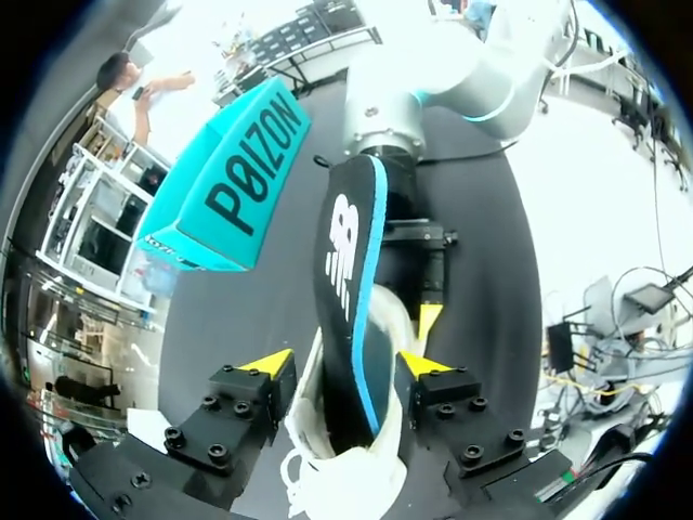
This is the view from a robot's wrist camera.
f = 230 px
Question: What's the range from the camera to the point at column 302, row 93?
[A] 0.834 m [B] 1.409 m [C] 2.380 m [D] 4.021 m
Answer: [C]

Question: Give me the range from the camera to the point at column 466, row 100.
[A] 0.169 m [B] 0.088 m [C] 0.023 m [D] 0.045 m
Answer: [A]

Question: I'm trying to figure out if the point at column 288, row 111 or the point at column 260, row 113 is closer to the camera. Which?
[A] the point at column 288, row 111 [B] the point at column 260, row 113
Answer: [B]

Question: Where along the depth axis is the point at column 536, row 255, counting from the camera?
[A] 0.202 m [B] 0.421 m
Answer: [A]

